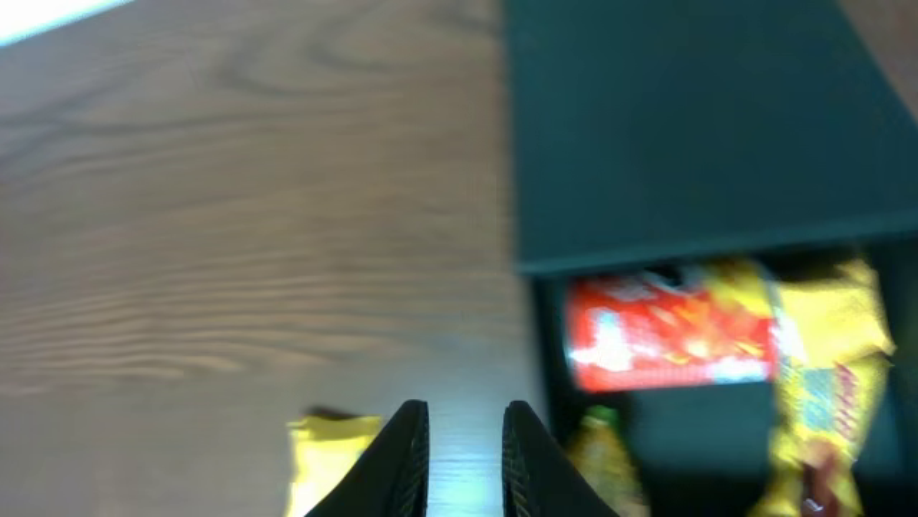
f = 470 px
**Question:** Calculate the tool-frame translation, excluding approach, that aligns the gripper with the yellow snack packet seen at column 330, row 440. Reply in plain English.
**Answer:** The gripper should go 95mm to the left and 192mm down.

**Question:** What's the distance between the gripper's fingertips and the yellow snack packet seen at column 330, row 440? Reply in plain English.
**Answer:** 275mm away.

